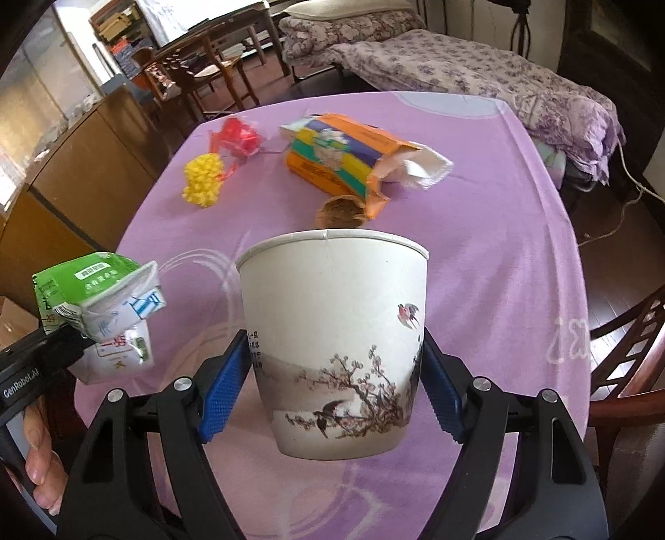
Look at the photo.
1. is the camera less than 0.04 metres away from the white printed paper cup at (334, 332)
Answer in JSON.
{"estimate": false}
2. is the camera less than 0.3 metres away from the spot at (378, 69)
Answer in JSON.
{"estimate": false}
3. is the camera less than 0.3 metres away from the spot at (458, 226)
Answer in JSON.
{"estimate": true}
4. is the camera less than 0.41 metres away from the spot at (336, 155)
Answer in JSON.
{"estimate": true}
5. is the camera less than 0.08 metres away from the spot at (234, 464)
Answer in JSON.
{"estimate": false}
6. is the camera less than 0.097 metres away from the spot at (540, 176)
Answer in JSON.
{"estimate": false}
